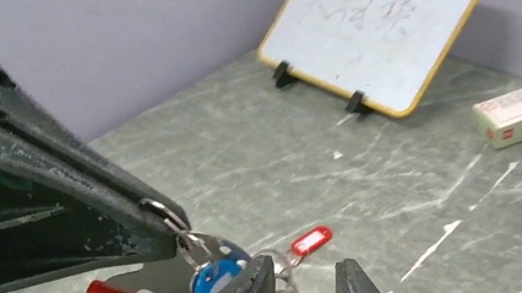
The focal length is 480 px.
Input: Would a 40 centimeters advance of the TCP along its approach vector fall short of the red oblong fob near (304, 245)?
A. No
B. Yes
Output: A.
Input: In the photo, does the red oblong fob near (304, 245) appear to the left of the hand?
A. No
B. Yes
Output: B.
